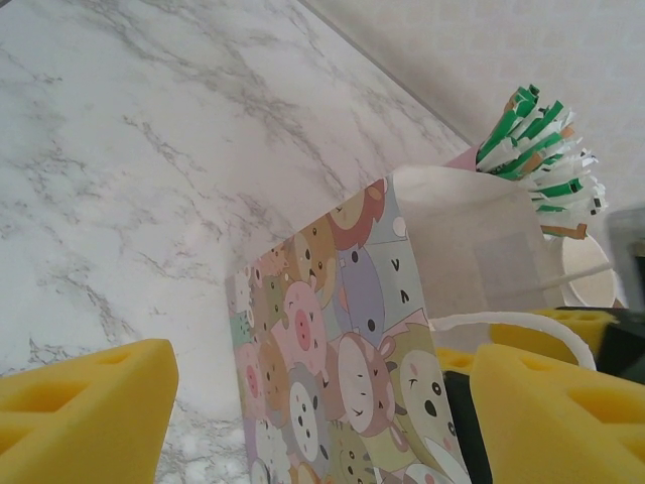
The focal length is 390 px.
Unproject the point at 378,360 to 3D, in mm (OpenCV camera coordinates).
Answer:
(29, 59, 196)

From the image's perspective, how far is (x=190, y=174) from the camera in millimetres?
423

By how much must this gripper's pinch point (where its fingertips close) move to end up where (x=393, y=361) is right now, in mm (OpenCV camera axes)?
(33, 27, 90)

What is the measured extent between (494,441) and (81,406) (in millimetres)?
81

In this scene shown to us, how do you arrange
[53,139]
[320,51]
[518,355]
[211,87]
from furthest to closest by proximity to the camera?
[320,51] → [211,87] → [53,139] → [518,355]

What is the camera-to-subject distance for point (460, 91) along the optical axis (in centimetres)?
64.0

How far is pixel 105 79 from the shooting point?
406 mm

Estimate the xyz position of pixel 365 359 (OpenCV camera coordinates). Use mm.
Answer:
(23, 62, 205)

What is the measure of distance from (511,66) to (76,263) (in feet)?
2.018

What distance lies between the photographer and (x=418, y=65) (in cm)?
62.9

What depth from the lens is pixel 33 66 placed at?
375 mm

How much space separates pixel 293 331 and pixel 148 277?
0.176 metres

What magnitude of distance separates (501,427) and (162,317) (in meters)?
0.345

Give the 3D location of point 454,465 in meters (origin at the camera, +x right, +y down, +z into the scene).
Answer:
(0.053, 0.089, 0.154)

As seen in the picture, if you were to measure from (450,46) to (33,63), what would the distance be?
1.740ft

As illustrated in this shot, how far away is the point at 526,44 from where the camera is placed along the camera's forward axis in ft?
1.780

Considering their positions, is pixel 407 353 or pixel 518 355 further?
pixel 407 353

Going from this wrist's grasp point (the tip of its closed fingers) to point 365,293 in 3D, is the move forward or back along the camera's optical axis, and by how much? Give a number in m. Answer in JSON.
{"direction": "forward", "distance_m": 0.108}

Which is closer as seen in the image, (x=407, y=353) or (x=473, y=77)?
(x=407, y=353)

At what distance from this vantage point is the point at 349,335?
21.7cm

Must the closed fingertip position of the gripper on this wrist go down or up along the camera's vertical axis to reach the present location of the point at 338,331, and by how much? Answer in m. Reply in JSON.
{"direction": "down", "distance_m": 0.022}

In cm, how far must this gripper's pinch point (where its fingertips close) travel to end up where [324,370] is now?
15.7

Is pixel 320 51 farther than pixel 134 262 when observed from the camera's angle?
Yes

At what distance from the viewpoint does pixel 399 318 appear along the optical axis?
181 millimetres

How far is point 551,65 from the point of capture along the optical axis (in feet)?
1.810

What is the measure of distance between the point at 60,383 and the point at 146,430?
0.020 meters

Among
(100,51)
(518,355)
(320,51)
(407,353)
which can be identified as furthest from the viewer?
(320,51)
